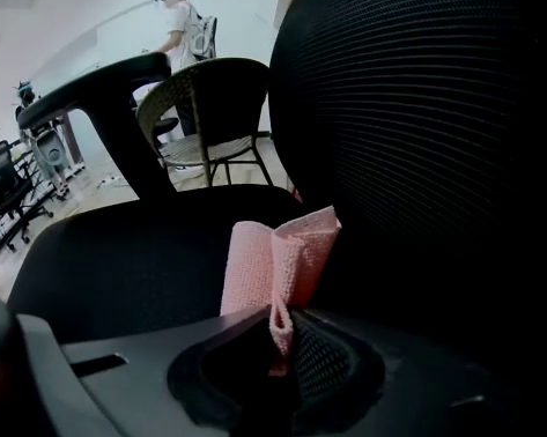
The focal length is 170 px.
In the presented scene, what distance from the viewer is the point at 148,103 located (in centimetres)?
39.4

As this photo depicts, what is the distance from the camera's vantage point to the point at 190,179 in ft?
4.65

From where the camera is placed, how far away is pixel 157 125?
1372mm

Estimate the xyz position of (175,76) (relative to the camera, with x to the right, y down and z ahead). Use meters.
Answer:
(-0.262, -0.369, 0.351)

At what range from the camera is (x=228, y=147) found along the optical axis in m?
0.70

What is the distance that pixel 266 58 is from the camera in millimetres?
1697

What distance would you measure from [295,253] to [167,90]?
1.818 feet

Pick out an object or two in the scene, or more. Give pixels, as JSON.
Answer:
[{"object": "pink cloth", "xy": [281, 257]}]

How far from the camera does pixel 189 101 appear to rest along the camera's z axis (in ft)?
1.38

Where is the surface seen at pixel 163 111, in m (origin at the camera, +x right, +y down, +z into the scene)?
(-0.332, -0.319, 0.430)

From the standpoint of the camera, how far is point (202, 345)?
57 millimetres

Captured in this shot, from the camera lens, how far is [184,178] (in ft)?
4.70
